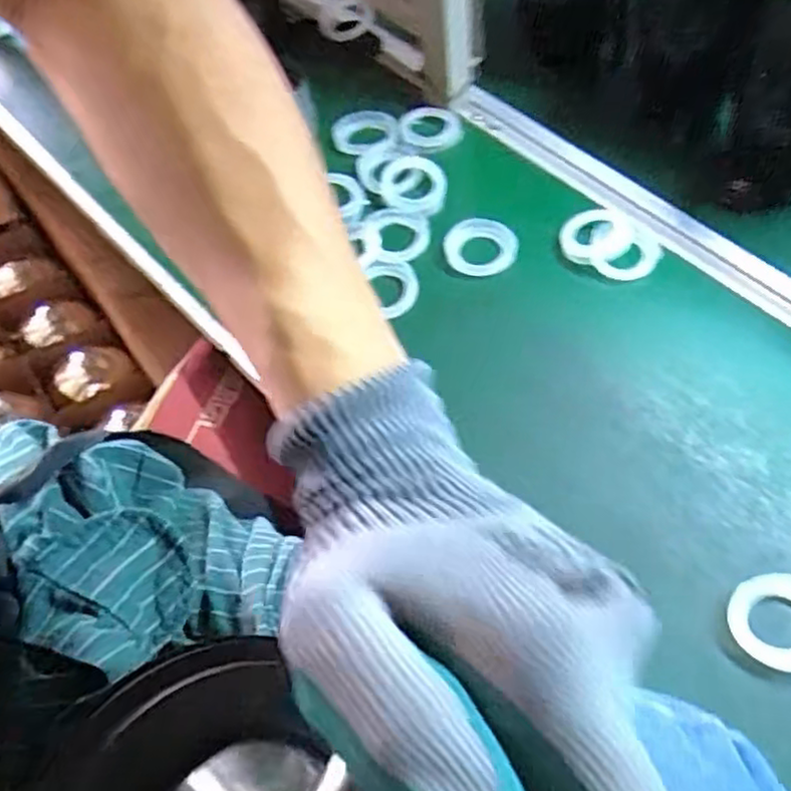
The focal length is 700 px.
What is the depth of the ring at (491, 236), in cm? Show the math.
Edge pixels: (442, 247), (518, 247)
Actual size ≈ 6.5 cm
Size in the image = 518 − 442 = 76 px
Depth = focal length × actual size ÷ size in the image = 700 × 6.5 ÷ 76 = 59.9 cm
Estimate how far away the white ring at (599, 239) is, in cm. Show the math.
Edge pixels: (558, 236), (631, 236)
Actual size ≈ 6.4 cm
Size in the image = 631 − 558 = 73 px
Depth = focal length × actual size ÷ size in the image = 700 × 6.4 ÷ 73 = 61.4 cm
